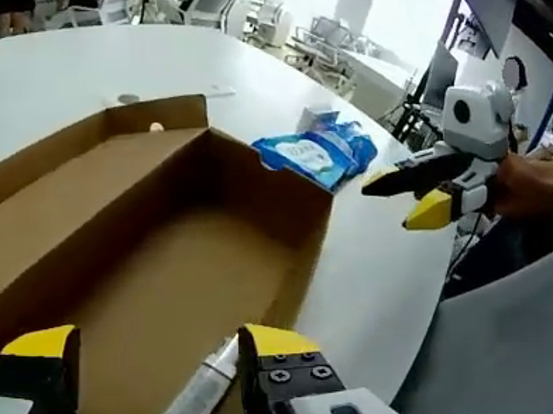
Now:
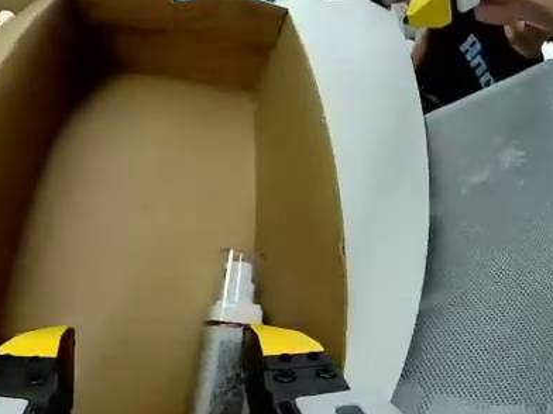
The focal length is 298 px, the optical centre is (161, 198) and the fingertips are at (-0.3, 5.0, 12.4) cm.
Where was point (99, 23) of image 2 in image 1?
[216, 157]
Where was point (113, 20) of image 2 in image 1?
[225, 160]
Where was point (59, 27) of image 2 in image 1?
[186, 159]
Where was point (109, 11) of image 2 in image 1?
[224, 155]
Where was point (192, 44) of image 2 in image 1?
[267, 201]
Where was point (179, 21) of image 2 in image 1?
[264, 182]
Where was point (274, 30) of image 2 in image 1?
[320, 211]
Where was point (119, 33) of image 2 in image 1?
[224, 174]
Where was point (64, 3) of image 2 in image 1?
[196, 144]
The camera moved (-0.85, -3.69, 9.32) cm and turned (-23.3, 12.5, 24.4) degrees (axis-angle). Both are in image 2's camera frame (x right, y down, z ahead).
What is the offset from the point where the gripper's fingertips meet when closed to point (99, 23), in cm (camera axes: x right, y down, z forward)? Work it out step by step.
Match in image 1: (216, 157)
Lens distortion: too large to triangulate
Depth: about 18.6 cm
Right of the camera: about -4.5 cm
Down from the camera: about -12.7 cm
Offset = (right, down, depth) - fingertips = (-4.5, -12.7, 18.6) - (-0.3, 5.0, 12.4) = (-4.2, -17.7, 6.2) cm
If I closed now, would that point be between the fingertips? no
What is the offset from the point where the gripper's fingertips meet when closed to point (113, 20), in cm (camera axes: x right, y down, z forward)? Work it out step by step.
Match in image 1: (225, 160)
Lens distortion: too large to triangulate
Depth: about 18.5 cm
Right of the camera: about -3.5 cm
Down from the camera: about -12.8 cm
Offset = (right, down, depth) - fingertips = (-3.5, -12.8, 18.5) - (-0.3, 5.0, 12.4) = (-3.2, -17.8, 6.1) cm
If I closed now, would that point be between the fingertips? no
